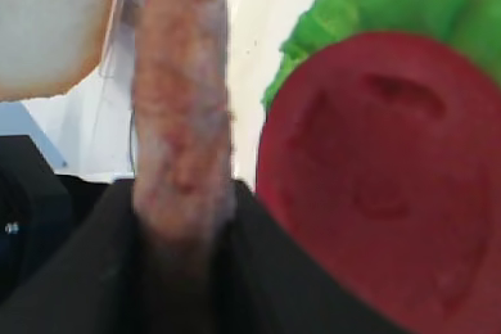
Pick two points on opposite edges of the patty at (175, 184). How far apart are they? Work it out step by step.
Physical span: about 1.6 cm
Opposite edges: (134, 184), (233, 184)
Span in pixels = 233 - 134 = 99 px
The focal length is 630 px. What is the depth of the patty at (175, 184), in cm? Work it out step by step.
Depth = focal length * physical span / span in pixels = 630 * 1.6 / 99 = 10.2 cm
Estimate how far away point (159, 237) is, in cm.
9.8
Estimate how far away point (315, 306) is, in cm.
7.5
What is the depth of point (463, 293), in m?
0.137
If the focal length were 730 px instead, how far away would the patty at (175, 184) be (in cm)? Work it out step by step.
Depth = focal length * physical span / span in pixels = 730 * 1.6 / 99 = 11.8 cm
